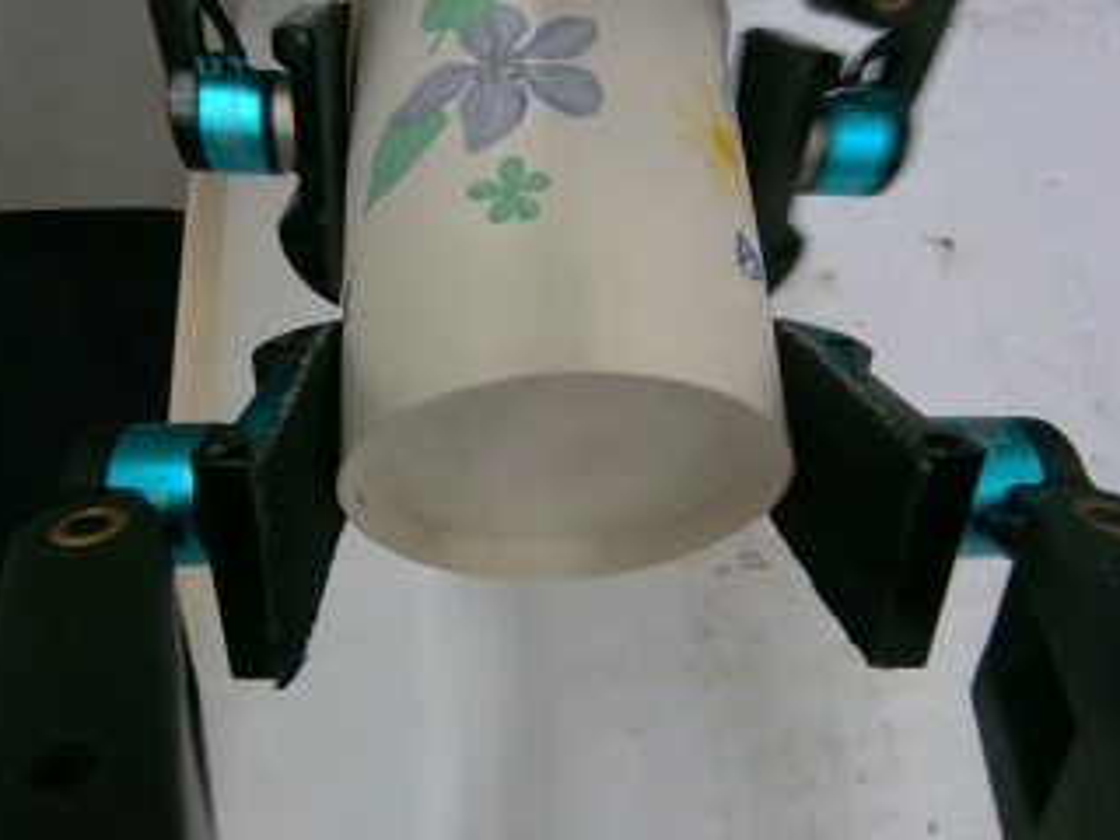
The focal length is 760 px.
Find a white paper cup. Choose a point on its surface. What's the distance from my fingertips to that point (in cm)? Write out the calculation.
Where the fingertips would meet: pixel (552, 463), depth ≈ 11.2 cm
White paper cup: pixel (568, 449), depth ≈ 8.4 cm
Forward = object depth - fingertip depth = 8.4 - 11.2 = -2.8 cm
Right of the fingertips ≈ 0.0 cm
Down from the fingertips ≈ -0.3 cm
Distance = sqrt(forward^2 + right^2 + down^2) = sqrt((-2.8)^2 + 0.0^2 + (-0.3)^2) = 2.8 cm
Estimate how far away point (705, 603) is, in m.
0.23
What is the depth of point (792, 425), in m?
0.09
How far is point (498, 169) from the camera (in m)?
0.08
